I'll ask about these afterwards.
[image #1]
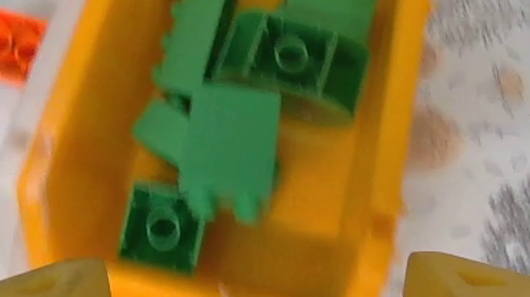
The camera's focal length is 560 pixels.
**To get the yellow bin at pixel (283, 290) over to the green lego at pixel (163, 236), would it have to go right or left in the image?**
left

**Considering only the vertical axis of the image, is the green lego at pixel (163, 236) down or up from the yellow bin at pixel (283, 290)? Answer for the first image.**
up

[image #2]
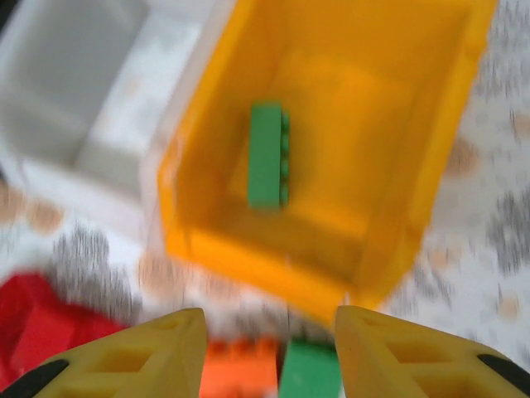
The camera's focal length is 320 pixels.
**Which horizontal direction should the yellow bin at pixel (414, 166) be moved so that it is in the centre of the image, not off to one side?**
left

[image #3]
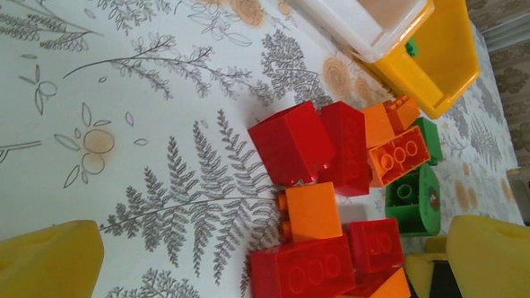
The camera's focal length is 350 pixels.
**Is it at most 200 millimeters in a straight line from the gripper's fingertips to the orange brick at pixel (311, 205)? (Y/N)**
Y

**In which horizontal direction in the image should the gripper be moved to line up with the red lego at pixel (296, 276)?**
right

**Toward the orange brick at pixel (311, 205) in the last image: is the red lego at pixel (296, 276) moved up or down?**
up

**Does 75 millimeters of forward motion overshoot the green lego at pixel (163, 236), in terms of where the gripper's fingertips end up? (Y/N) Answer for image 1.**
N

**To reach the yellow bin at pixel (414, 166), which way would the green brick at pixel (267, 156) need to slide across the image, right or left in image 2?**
right

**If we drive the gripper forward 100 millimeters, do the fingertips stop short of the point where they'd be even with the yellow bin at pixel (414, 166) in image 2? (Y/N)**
N

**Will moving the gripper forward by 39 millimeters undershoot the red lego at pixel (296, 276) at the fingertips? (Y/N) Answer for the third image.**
Y

